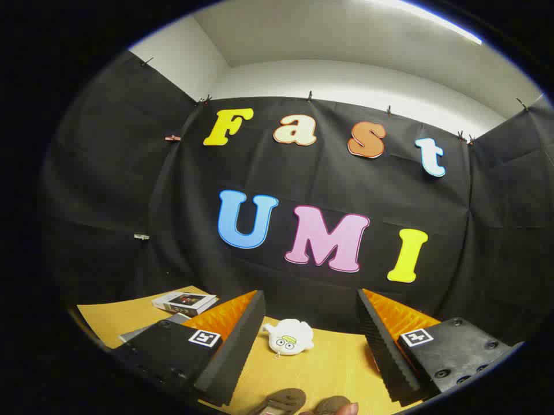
**In terms of distance to the camera, which is greater: the small white plush toy @ x=288, y=337 or the book @ x=183, y=302?**
the book

**Which is at a greater distance from the camera, the spot at x=366, y=252 or the spot at x=231, y=290?**
the spot at x=231, y=290

**Does the camera see the spot at x=328, y=231 from a shorter distance than the spot at x=181, y=151? Return a boolean.**
true

**Of the spot at x=307, y=236 and the spot at x=179, y=270, which sits deeper in the scene?**
the spot at x=179, y=270

**Work out how far the spot at x=316, y=211 is from the camera's viewpoint.**
86.9 cm

